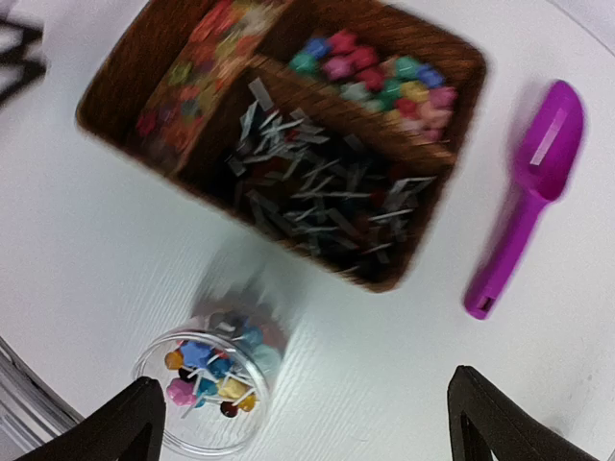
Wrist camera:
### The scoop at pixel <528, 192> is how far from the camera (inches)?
8.6 in

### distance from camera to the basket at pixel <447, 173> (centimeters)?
18.7 cm

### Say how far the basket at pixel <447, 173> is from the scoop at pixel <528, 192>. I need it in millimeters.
96 mm

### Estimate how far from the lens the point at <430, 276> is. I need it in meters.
0.257 m

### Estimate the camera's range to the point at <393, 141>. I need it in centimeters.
20.8 cm

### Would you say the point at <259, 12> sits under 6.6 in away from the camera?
no

